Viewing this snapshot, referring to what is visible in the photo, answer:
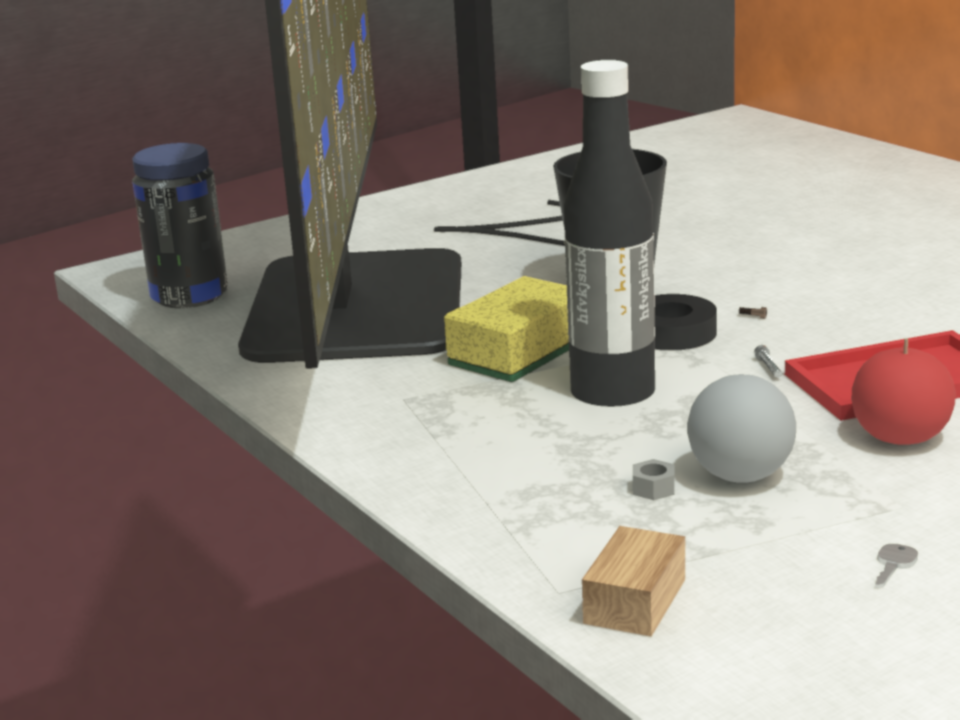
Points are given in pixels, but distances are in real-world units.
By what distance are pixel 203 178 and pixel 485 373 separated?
30.8cm

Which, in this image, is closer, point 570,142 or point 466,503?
point 466,503

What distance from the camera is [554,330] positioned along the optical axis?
1.17m

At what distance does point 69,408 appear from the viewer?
2.83m

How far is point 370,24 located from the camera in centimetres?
423.7

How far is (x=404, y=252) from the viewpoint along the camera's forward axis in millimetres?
1388

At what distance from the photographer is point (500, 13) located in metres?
4.52

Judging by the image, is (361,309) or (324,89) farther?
(361,309)

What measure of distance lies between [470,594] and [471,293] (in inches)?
18.30

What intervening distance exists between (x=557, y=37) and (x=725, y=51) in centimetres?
61.3

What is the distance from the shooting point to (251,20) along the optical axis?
3993 mm

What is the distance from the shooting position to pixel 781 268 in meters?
1.33

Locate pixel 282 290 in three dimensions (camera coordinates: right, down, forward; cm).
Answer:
(-16.4, -5.8, 131.8)

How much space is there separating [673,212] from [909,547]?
0.63 meters

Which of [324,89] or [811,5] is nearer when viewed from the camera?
[324,89]

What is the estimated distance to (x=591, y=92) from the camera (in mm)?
1028

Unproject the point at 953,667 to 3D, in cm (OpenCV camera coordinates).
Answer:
(23.7, 15.4, 79.5)
